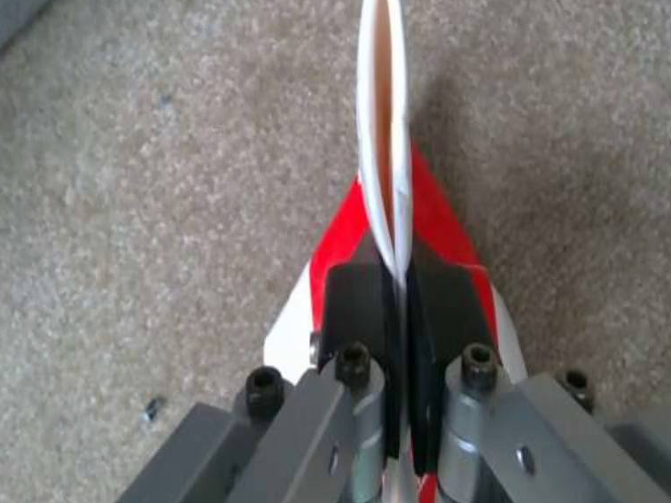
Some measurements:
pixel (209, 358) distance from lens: 196mm
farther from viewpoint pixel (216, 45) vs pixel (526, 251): pixel (216, 45)
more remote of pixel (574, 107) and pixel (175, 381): pixel (175, 381)
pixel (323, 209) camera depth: 184mm
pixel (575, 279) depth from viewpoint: 162mm
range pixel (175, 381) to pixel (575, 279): 174mm
